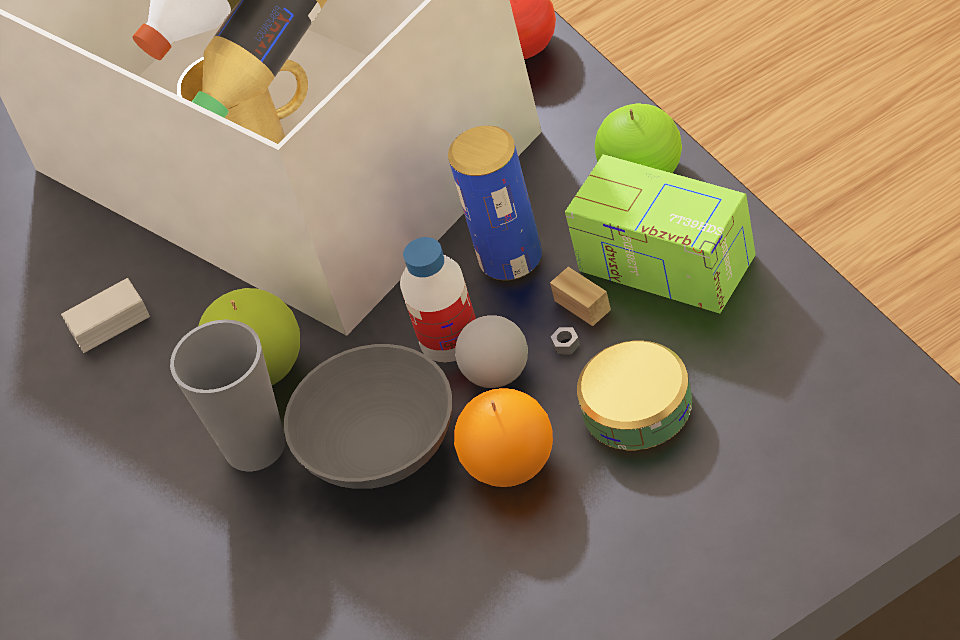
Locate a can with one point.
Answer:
(495, 202)

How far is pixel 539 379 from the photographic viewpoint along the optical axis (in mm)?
1863

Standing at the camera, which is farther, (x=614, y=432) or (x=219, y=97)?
(x=219, y=97)

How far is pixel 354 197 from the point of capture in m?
1.864

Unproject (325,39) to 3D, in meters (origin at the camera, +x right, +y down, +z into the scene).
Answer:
(-0.140, -0.255, 2.160)

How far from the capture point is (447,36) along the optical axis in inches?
73.82

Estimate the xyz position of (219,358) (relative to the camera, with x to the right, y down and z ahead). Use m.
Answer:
(-0.201, 0.030, 1.835)

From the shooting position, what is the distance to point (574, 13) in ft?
11.276

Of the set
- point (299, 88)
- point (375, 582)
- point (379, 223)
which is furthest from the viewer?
point (299, 88)

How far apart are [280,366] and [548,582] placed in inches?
11.50

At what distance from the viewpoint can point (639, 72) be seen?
333.4 centimetres

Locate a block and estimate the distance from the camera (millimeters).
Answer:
(580, 296), 1879 millimeters

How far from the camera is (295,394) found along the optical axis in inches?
72.56

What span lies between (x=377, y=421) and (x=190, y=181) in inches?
9.87

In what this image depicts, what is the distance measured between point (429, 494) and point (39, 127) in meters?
0.512

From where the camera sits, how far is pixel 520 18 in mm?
2050

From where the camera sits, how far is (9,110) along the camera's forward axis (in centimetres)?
206.7

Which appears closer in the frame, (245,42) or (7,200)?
(245,42)

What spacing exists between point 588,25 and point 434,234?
149.9 cm
